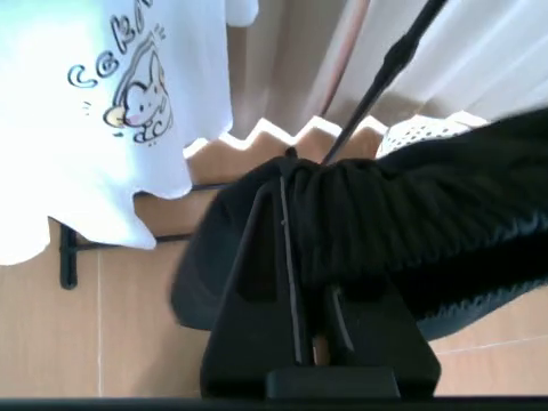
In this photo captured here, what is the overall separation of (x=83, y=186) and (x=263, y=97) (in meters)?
0.758

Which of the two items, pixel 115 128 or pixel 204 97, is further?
pixel 204 97

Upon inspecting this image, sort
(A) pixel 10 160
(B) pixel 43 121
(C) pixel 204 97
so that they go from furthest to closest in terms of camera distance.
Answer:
(C) pixel 204 97 > (B) pixel 43 121 > (A) pixel 10 160

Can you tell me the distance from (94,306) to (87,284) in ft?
0.234

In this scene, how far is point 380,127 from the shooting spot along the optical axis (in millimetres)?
1401

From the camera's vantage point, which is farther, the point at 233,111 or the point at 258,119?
the point at 258,119

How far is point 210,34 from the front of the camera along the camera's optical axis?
2.082 ft

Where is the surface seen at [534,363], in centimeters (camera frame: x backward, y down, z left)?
(-124.7, 53.0, -87.3)

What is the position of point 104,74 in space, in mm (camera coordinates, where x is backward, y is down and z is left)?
(-419, -148, 192)

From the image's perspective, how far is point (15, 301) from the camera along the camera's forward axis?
43.67 inches

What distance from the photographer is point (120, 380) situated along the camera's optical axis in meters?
1.086

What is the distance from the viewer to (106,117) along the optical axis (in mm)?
488

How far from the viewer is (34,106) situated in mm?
366

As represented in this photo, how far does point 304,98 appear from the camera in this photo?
3.555 feet

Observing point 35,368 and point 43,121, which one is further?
point 35,368

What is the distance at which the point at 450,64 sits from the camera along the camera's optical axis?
1.024 metres

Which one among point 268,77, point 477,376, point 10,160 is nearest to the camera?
point 10,160

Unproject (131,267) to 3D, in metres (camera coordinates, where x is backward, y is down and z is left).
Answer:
(-1.181, 0.197, 0.451)

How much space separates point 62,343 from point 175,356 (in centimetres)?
33.5

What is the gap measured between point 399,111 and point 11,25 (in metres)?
1.205

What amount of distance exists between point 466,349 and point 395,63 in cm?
108.5

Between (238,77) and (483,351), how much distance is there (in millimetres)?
1162

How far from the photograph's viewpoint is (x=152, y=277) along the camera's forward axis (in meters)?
1.179
